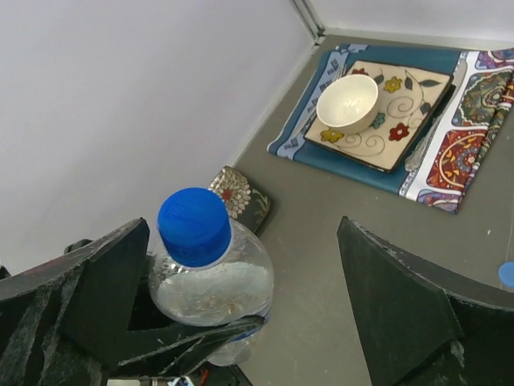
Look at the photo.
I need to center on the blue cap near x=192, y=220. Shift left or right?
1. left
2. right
1.
